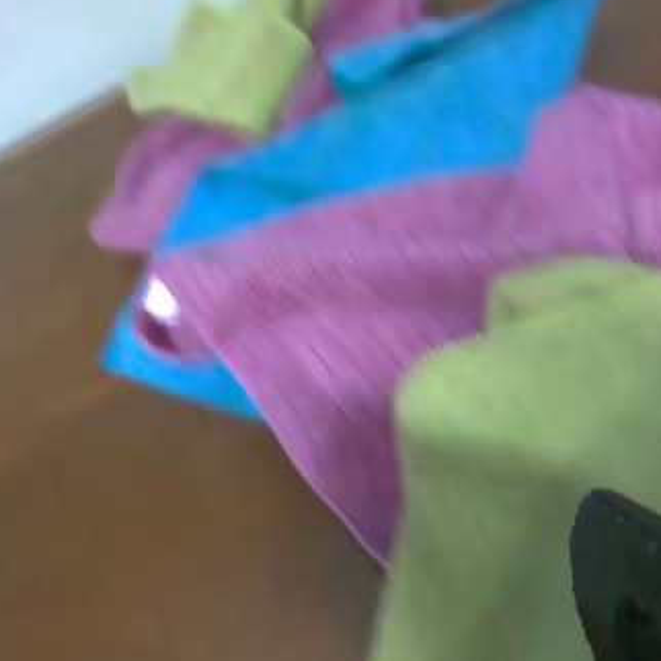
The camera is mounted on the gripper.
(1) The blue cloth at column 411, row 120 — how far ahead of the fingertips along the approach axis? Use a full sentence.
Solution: Depth-wise, along the approach, the blue cloth at column 411, row 120 lies in front of the fingers by 266 millimetres.
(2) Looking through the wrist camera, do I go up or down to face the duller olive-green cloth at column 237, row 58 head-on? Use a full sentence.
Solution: Aiming the end effector at the duller olive-green cloth at column 237, row 58 requires, in the camera image, a move up.
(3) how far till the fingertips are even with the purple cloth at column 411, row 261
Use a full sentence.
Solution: In the pointing direction, the distance still to close between the jaws and the purple cloth at column 411, row 261 is 170 millimetres.
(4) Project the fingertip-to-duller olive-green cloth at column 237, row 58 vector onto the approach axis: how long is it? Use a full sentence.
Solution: Along where the gripper points, the separation between its tips and the duller olive-green cloth at column 237, row 58 is 382 millimetres.
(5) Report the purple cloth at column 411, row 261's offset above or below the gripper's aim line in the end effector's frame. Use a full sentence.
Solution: For the arm to point straight at the purple cloth at column 411, row 261, its up/down shift in the gripper's own frame is 22 millimetres down.
